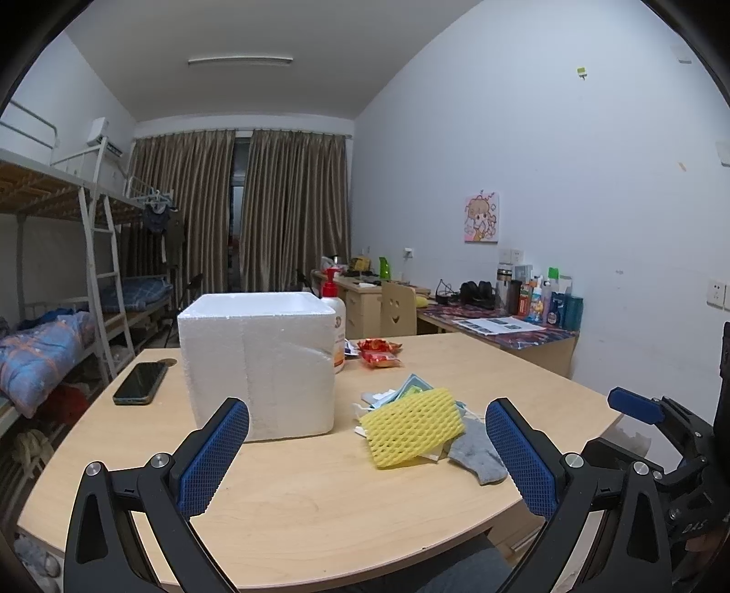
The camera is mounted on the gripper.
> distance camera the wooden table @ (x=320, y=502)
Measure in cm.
Approx. 22.4 cm.
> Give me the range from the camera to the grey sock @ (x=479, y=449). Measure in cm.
Approx. 28.8 cm.
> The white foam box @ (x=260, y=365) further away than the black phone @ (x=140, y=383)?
No.
